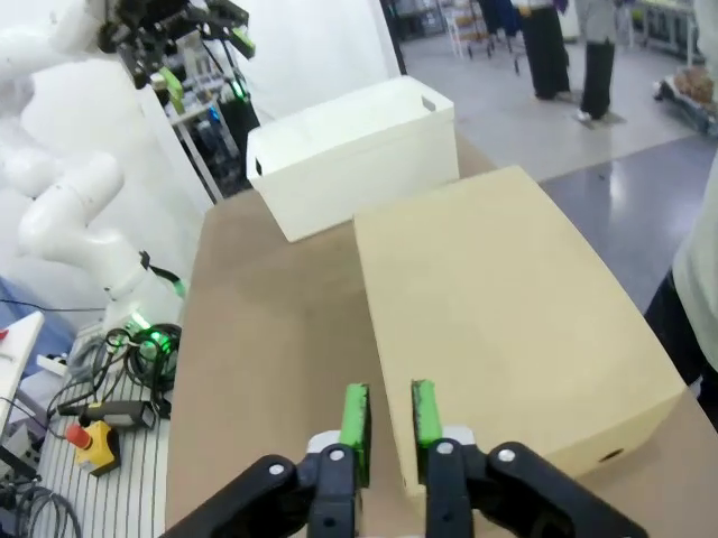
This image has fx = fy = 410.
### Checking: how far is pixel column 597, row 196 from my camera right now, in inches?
~79.2 inches

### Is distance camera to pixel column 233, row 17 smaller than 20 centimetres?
no

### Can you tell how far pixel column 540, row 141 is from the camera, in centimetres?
~257.8 centimetres

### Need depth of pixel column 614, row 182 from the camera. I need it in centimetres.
~204.8 centimetres

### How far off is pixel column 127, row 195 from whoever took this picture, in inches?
~63.3 inches

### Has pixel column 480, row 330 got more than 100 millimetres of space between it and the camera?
yes

